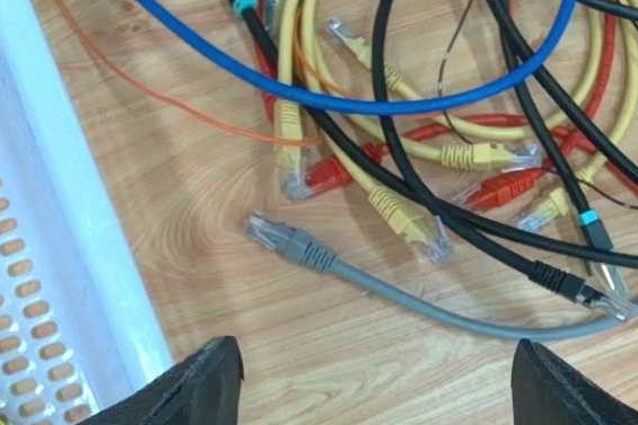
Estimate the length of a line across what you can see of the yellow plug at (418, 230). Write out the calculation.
Real size: about 4.8 cm
Endpoints: (366, 189), (449, 255)
Apparent size = sqrt((449 - 366)^2 + (255 - 189)^2) = 106 px
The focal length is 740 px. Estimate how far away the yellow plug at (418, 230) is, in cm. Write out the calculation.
Distance from the camera = focal length * real size / apparent size = 740 * 4.8 / 106 = 33.5 cm
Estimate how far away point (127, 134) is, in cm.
32.9
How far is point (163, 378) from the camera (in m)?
0.118
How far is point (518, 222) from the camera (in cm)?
34.7
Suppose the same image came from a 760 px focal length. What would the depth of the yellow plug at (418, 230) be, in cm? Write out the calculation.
Distance from the camera = focal length * real size / apparent size = 760 * 4.8 / 106 = 34.4 cm
